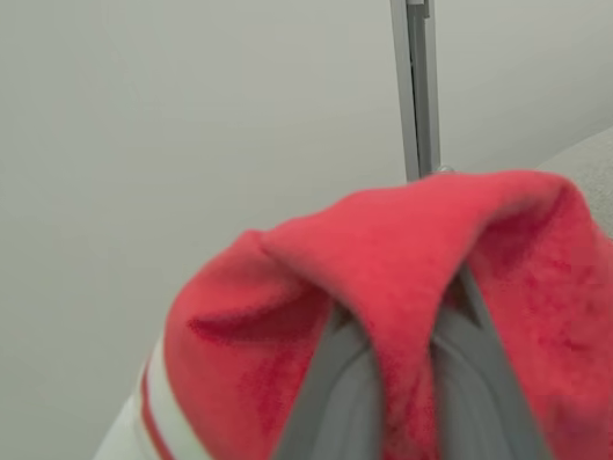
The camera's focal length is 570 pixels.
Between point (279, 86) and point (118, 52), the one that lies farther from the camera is point (279, 86).
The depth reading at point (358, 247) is 84 mm.
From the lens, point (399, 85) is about 752 mm away.
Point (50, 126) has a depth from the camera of 563 mm.
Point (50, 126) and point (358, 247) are 542 mm apart.
